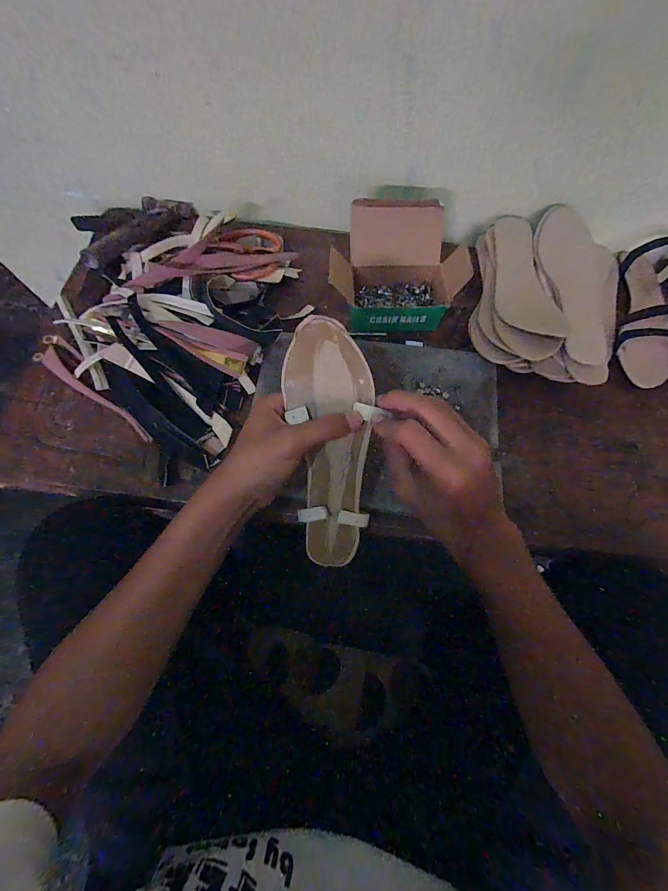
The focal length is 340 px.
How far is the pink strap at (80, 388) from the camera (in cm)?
41.5
